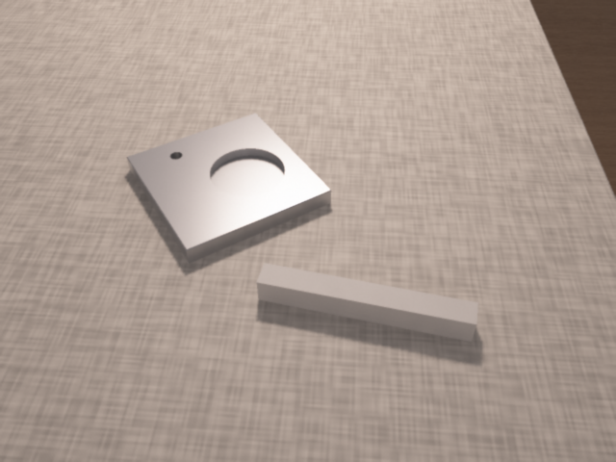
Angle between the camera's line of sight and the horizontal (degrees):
45
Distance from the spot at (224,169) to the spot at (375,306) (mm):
123
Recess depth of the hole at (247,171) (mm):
5
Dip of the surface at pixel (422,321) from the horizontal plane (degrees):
90
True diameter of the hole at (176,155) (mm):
7
